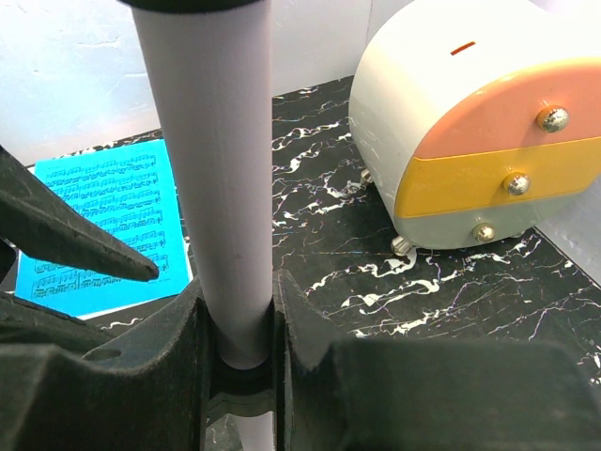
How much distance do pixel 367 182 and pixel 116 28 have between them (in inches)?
16.43

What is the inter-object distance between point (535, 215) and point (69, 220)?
0.491 meters

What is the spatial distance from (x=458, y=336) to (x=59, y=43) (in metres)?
0.629

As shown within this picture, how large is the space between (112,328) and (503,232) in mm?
466

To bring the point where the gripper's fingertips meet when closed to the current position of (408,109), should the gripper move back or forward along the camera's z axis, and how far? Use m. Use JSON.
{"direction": "forward", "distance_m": 0.237}

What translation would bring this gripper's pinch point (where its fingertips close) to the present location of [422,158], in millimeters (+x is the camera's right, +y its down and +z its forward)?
(129, -79, 228)

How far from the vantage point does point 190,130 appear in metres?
0.064

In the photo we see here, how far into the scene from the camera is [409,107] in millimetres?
386

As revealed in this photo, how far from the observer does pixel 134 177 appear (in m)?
0.590

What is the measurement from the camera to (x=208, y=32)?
5.4cm

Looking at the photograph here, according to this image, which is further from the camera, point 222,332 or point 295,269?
point 295,269

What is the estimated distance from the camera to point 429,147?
0.368 m

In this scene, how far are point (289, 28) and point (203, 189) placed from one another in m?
0.699

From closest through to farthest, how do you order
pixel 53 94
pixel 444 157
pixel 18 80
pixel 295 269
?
pixel 444 157
pixel 295 269
pixel 18 80
pixel 53 94

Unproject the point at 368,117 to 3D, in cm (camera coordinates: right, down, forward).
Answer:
(7.4, -11.9, 46.0)

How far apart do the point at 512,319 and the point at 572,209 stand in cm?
17.0

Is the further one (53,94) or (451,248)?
(53,94)

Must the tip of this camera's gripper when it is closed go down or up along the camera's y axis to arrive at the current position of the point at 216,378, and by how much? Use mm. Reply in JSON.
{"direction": "down", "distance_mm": 27}

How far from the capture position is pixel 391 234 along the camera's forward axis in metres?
0.542

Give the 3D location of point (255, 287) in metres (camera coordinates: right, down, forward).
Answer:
(-0.011, 0.015, 0.099)

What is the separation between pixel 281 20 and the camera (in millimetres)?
673

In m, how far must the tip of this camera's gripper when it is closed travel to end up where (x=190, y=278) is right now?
0.357

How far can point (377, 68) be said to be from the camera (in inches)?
17.35

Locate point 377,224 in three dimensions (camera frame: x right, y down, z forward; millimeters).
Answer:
(100, -2, 552)

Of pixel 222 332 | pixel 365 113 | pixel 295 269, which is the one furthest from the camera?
pixel 295 269

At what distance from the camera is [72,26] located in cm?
52.5

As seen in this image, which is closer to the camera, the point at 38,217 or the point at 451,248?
the point at 38,217
